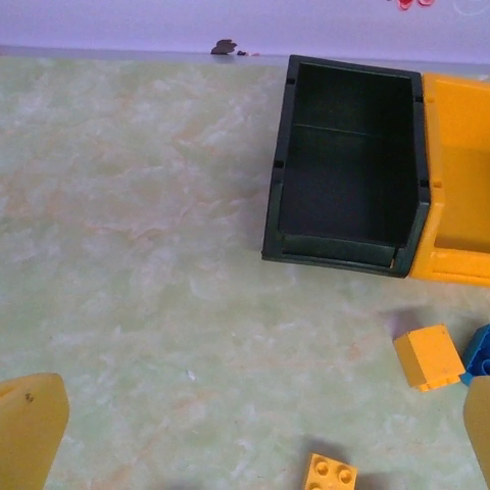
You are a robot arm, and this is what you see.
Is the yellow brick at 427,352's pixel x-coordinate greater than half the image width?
Yes.
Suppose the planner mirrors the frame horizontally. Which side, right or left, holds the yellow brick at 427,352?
Left.
